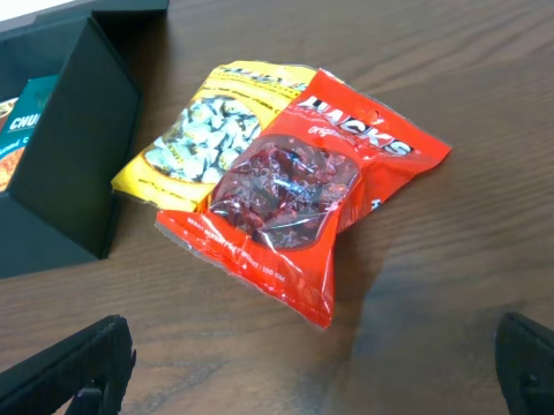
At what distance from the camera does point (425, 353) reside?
17.6 centimetres

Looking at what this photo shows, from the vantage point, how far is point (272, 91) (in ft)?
0.934

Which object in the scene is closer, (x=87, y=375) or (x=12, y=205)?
(x=87, y=375)

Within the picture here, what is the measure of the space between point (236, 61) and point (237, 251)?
0.756 feet

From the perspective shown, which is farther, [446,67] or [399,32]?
[399,32]

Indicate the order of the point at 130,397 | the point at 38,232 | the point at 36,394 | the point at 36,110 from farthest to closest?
the point at 36,110 > the point at 38,232 > the point at 130,397 > the point at 36,394

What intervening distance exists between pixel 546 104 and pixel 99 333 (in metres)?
0.284

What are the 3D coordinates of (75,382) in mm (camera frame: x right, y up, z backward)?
(-41, -36, -80)

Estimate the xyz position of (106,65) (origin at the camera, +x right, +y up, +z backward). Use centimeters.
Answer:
(-13.8, 11.6, -31.4)

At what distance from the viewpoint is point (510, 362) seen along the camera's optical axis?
0.267ft

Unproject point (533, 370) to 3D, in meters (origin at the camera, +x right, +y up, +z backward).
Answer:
(0.053, -0.034, -0.072)

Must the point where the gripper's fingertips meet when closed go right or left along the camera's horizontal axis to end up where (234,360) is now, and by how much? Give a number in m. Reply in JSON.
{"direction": "left", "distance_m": 0.029}

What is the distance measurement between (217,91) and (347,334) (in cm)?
20.5

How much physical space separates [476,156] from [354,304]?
0.408 ft

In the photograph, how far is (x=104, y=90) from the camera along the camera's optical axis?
30.3 cm

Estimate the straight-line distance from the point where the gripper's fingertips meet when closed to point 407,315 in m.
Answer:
0.113

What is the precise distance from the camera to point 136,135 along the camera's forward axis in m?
0.331

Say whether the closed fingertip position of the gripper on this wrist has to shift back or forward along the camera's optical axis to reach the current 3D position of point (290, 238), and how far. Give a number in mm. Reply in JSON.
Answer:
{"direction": "forward", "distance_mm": 95}

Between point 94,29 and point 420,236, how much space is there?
0.292 m

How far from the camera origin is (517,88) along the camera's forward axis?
0.250 meters

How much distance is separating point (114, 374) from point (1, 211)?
164 mm

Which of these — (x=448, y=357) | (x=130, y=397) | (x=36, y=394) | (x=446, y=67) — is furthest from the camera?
(x=446, y=67)

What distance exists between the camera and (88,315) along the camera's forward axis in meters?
0.241

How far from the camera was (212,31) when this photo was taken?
399 millimetres

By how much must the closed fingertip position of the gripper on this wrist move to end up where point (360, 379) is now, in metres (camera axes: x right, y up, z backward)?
(0.033, -0.049, -0.083)

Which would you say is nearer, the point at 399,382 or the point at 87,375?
the point at 87,375

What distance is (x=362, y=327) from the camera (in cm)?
19.0
